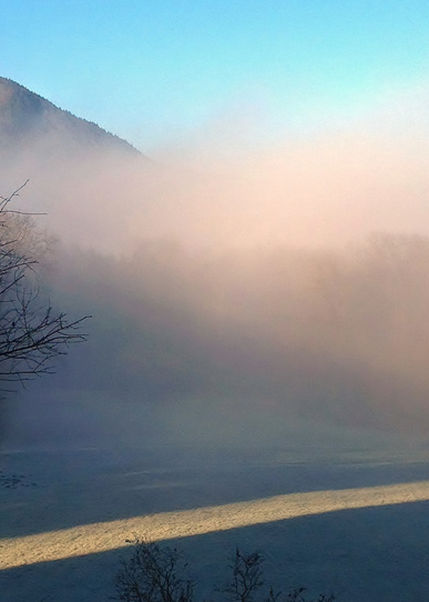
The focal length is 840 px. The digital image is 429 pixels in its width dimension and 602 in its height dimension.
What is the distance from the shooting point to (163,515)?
34.8 metres

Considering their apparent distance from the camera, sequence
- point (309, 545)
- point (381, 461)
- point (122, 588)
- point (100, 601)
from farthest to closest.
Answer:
point (381, 461), point (309, 545), point (100, 601), point (122, 588)

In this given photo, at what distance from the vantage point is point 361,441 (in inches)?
2465

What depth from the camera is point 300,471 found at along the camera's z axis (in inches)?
1794

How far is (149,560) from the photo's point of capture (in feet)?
46.1

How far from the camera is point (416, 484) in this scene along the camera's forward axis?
41.9 meters

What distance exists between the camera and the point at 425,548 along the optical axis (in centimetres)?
3045

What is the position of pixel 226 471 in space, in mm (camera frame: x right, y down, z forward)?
(697, 9267, 45664)

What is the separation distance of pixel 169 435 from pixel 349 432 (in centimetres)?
1495

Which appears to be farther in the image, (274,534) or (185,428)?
(185,428)

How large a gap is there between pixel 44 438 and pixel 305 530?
39698 millimetres

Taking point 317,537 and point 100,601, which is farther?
point 317,537

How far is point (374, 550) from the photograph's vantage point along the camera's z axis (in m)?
30.1

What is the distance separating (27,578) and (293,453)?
29211 mm

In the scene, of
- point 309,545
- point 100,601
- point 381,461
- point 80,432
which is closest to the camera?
point 100,601

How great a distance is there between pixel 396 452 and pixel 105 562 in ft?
104

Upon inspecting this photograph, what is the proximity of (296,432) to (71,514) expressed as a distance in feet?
114

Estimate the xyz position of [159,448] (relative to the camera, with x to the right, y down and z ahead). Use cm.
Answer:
(-377, 1014, 5814)

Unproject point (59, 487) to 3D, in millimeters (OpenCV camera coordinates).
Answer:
(-7472, 9005, 41202)

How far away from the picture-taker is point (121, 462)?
49561 millimetres

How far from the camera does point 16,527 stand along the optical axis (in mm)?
33547

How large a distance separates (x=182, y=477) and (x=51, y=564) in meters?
16.4
